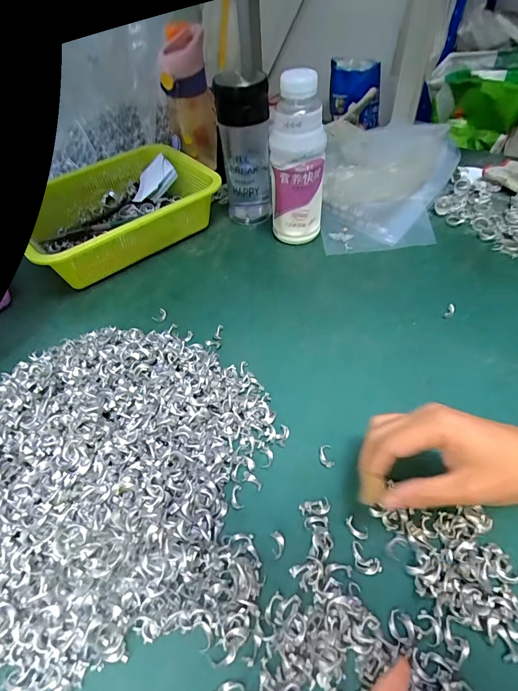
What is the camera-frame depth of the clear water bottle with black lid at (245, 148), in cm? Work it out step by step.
Edges: (238, 73), (246, 224)
Physical size across the view ≈ 20.7 cm
Apparent size = sqrt((246 - 238)^2 + (224 - 73)^2) = 151 px
Focal length ≈ 380 px
Depth = focal length * physical size / apparent size = 380 * 20.7 / 151 = 52.1 cm
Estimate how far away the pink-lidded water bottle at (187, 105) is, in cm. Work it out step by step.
Edges: (185, 22), (207, 167)
Physical size across the view ≈ 23.3 cm
Apparent size = sqrt((207 - 185)^2 + (167 - 22)^2) = 147 px
Depth = focal length * physical size / apparent size = 380 * 23.3 / 147 = 60.2 cm
